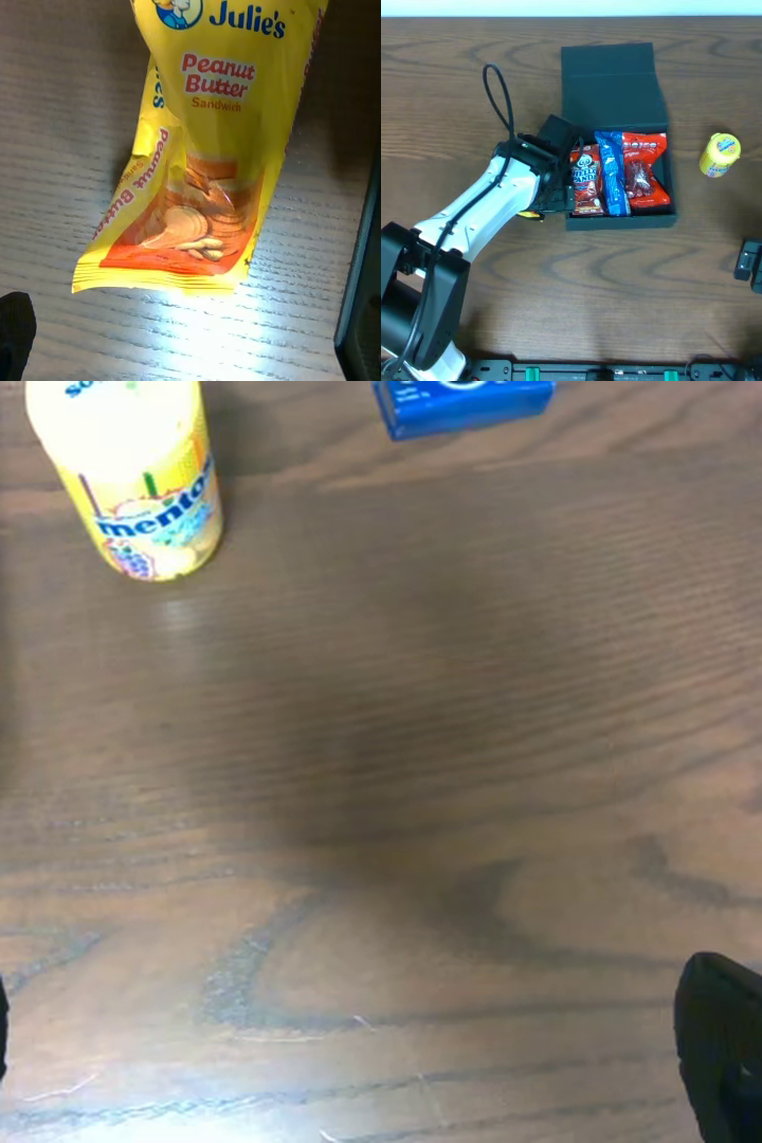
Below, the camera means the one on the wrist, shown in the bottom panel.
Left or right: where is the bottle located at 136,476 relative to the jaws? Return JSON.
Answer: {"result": "left"}
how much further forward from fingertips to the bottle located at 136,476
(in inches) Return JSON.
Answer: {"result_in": 7.0}
